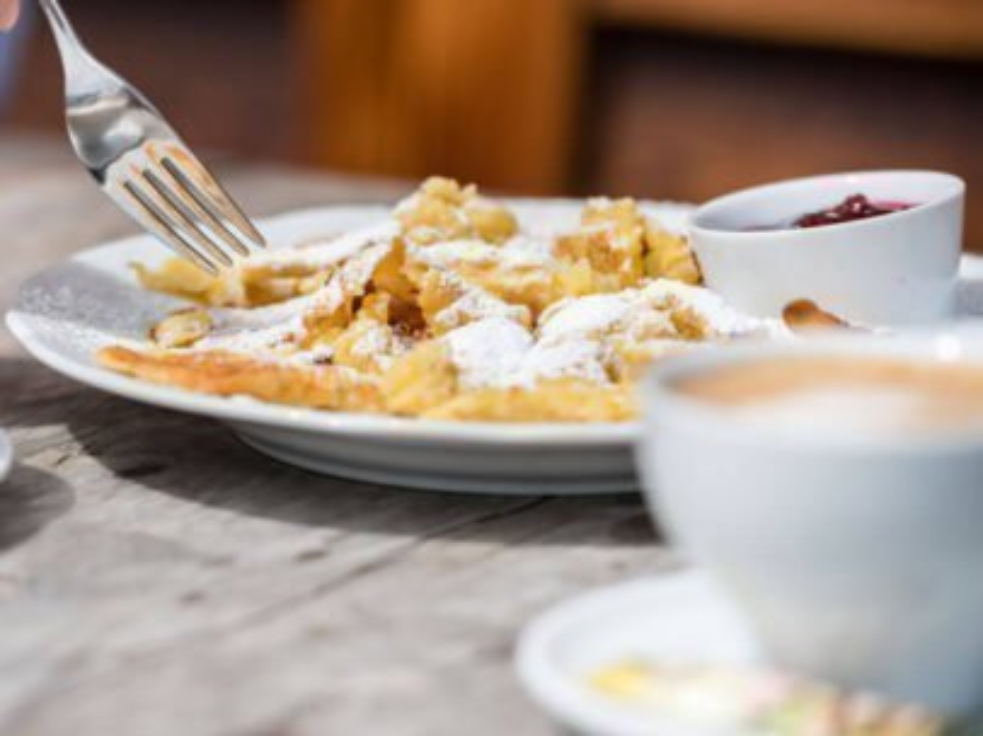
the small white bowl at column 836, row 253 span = 7.6 cm
